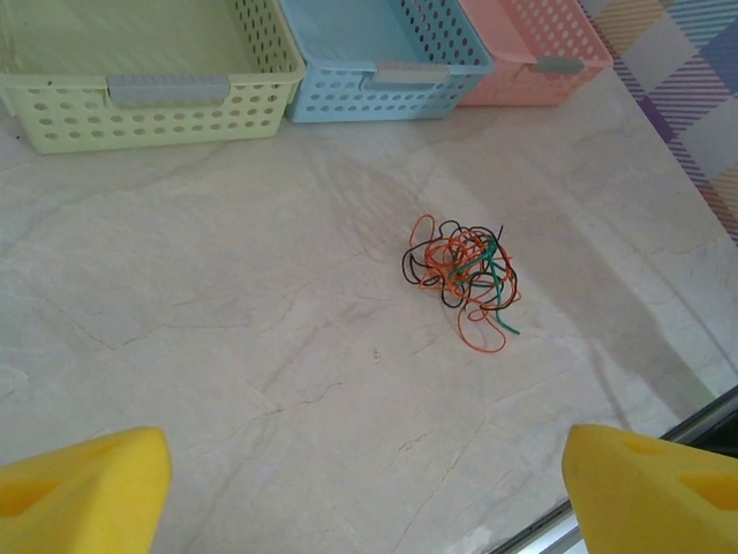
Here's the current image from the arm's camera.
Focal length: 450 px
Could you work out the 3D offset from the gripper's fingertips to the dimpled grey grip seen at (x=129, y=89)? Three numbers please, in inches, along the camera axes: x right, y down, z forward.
-6.1, -6.3, 8.0

